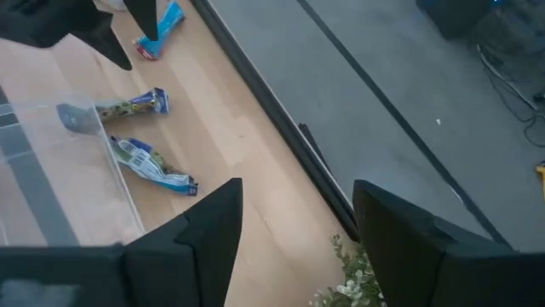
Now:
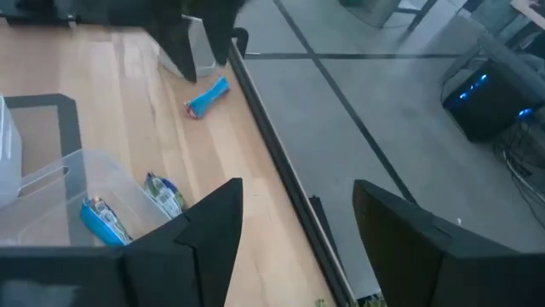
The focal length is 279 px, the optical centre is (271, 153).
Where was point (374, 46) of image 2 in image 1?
out of view
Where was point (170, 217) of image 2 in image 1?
[151, 180]
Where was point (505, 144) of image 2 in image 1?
[479, 36]
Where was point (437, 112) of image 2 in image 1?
[410, 11]
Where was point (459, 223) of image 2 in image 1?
[438, 124]
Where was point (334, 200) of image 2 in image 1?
[318, 124]
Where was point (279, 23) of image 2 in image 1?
out of view
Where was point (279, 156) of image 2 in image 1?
[259, 87]
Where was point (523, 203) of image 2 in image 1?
[495, 93]
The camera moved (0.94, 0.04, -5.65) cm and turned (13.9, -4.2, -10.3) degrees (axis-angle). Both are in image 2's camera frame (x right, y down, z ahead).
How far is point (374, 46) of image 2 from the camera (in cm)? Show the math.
Match in image 1: out of view, so can't triangulate
Depth: about 274.7 cm
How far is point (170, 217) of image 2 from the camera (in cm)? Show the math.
Match in image 1: (151, 180)
Lens distortion: small
With the camera's turn undone = (151, 180) rotated by (-13.9, 4.2, 10.3) degrees = (161, 228)
Disparity in y = 228 - 217 = 11 px
Pixels from centre = 228 - 153 = 75 px
Depth = (focal length * move down - pixels from centre * move ahead) / disparity = (279 * 0.04 - 75 * (-5.65)) / 11 = (11.16 - (-423.75)) / 11 = 434.91 / 11 = 39.5 cm
